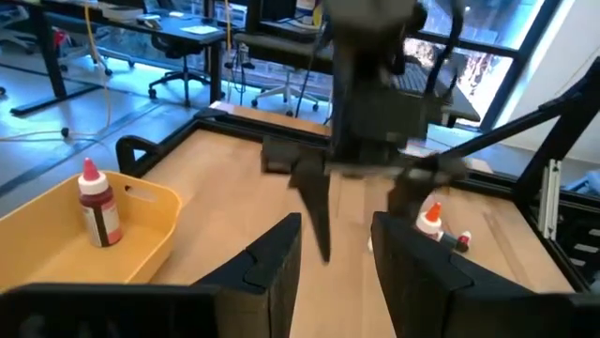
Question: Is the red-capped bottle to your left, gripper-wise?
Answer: Yes.

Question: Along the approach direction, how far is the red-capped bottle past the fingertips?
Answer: 22.1 cm.

